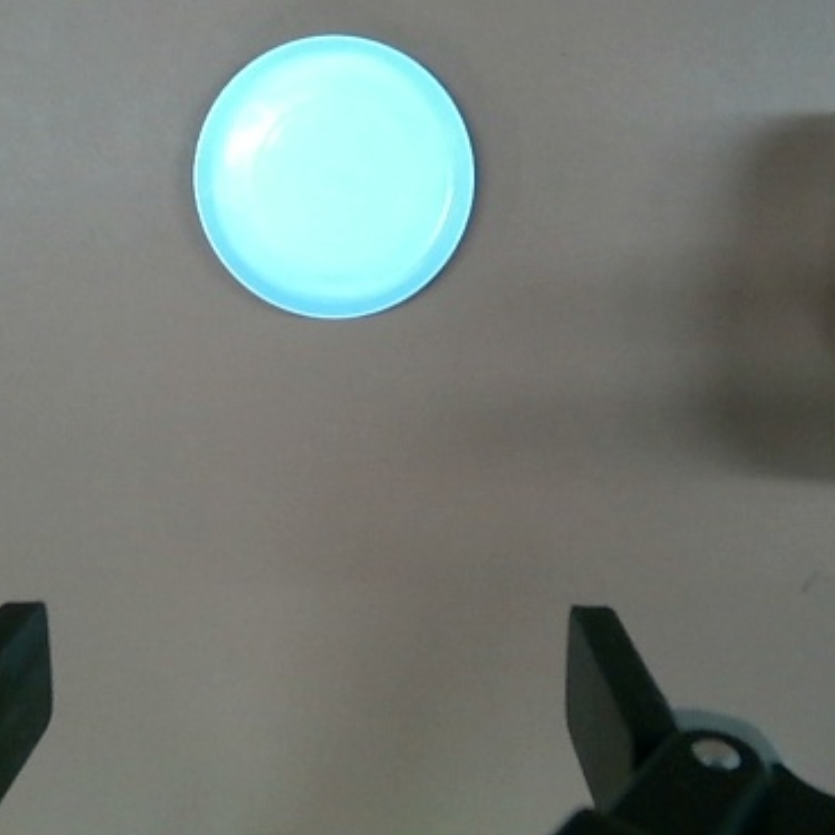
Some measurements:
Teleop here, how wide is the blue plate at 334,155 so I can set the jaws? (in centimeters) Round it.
18 centimeters or so.
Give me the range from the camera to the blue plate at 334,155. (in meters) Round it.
0.59 meters.
